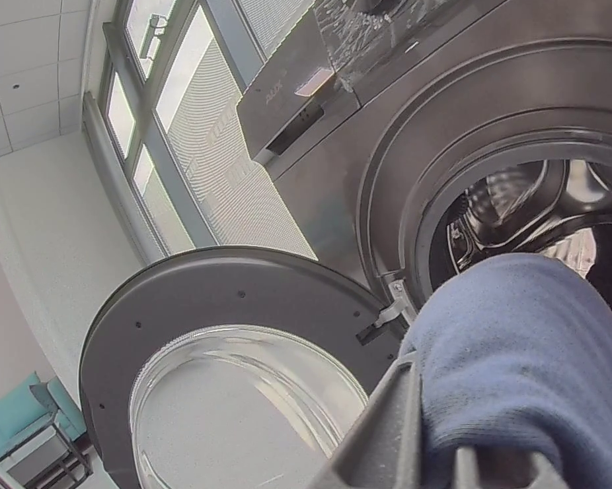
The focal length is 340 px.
The camera depth at the point at [275, 152] is 0.435 m.
The point at [199, 208] and the point at [275, 152] sit about 2.418 m from each other.
When the point at [130, 30] and the point at [369, 384] are compared by distance to the camera, the closer is the point at [369, 384].
Relative to the camera, the point at [199, 208] sits at a depth of 2.720 m.
From the viewpoint of this photo, the point at [600, 146] is 0.168 m away.
The camera depth at the point at [214, 204] is 2.481 m.
